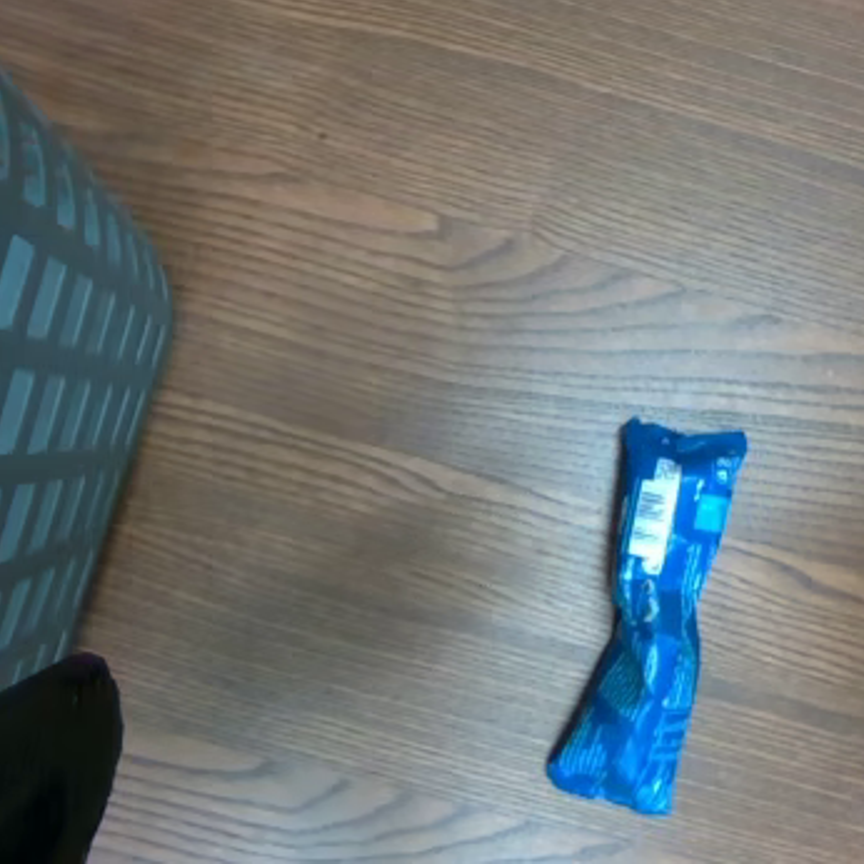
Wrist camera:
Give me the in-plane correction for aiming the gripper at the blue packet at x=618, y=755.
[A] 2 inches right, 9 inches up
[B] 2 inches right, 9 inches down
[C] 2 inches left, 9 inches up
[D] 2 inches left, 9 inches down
B
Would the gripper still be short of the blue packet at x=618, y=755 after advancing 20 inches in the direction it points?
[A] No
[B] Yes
A
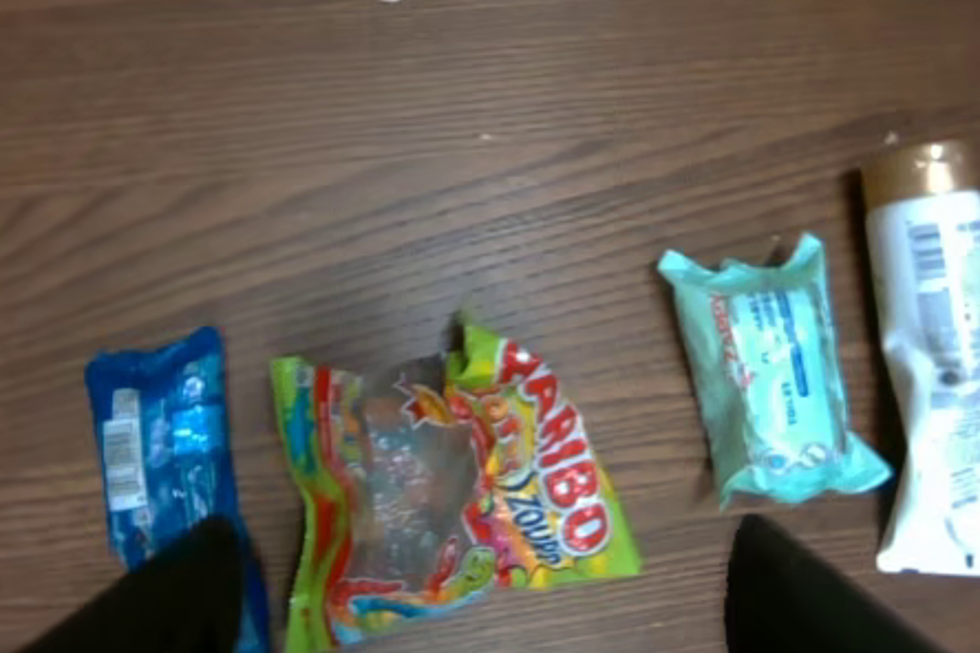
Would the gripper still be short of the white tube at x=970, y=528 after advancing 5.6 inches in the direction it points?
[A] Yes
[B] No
A
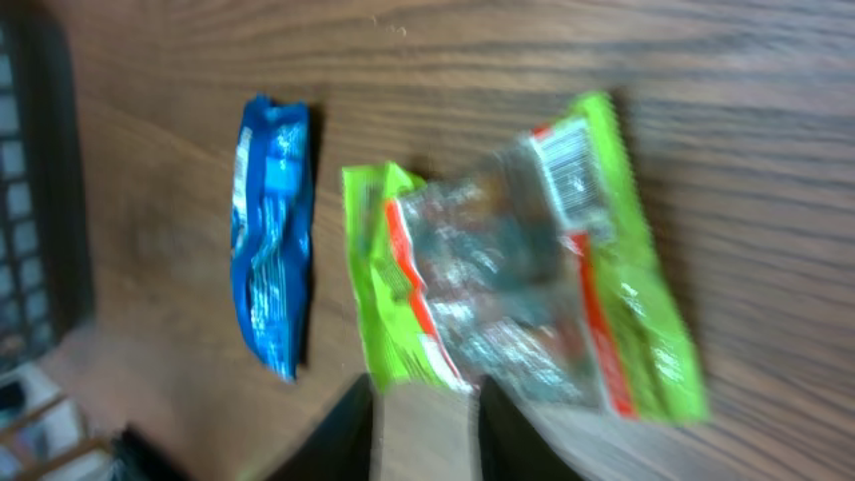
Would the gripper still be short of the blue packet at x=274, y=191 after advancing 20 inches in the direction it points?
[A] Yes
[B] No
B
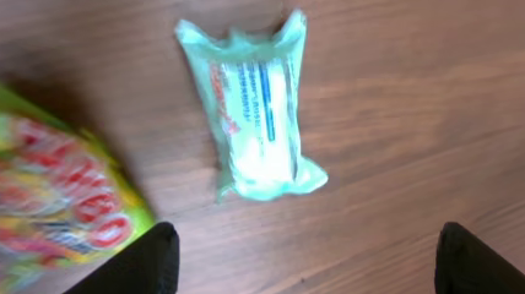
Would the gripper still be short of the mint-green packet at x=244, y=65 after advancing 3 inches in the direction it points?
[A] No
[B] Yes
B
